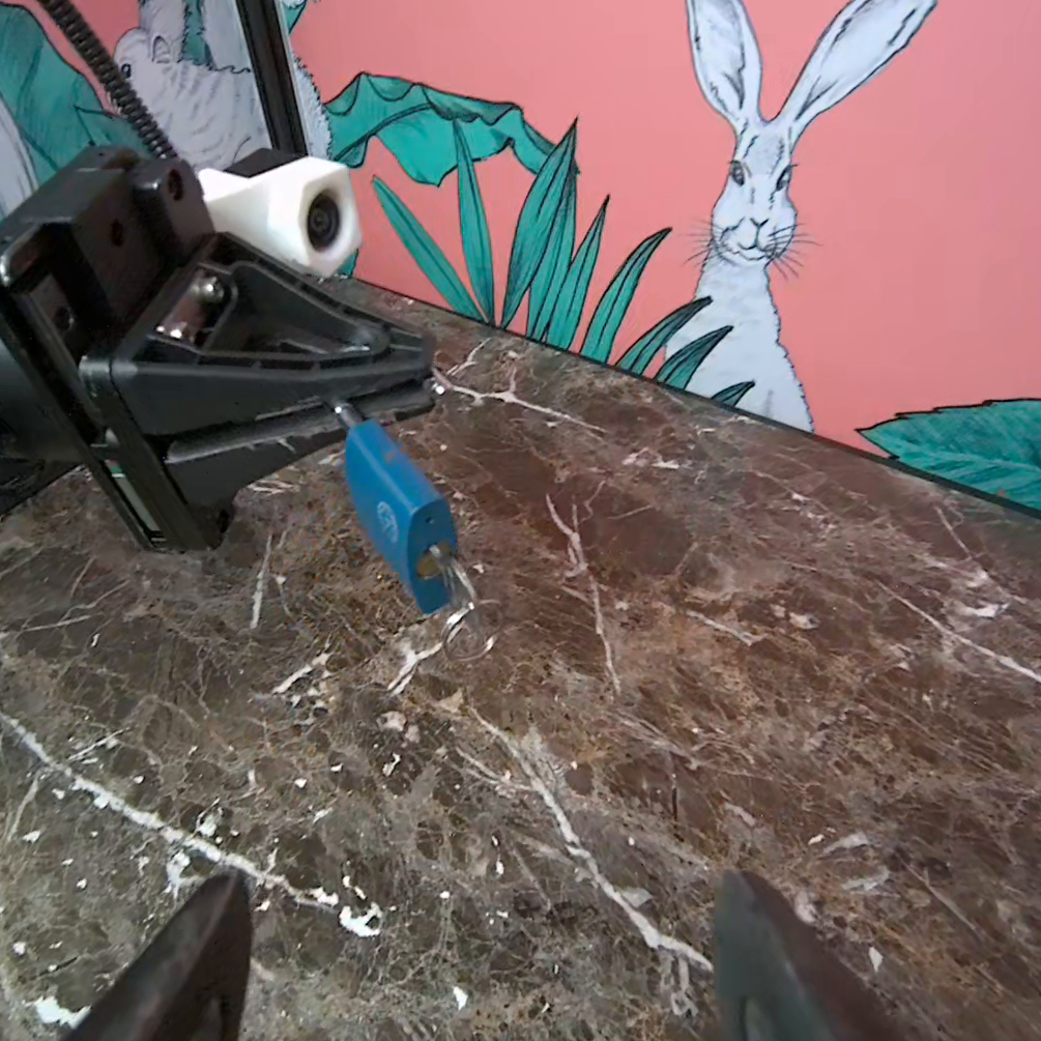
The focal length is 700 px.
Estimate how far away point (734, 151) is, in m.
0.52
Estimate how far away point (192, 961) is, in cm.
7.4
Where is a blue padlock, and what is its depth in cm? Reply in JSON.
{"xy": [403, 508], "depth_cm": 16.3}
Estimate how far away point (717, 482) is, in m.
0.53
